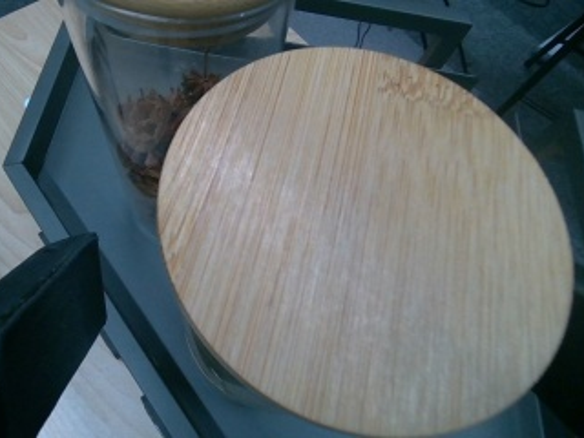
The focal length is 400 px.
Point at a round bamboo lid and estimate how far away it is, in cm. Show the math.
Position in the image: (367, 238)
Edges: (171, 146), (560, 340)
Size in the image = sqrt((560 - 171)^2 + (340 - 146)^2) = 435 px
True size: about 6.4 cm
Depth = focal length * true size / size in the image = 400 * 6.4 / 435 = 5.9 cm
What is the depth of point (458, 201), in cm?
6.6
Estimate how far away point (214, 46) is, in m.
0.09
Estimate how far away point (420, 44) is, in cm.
136.6
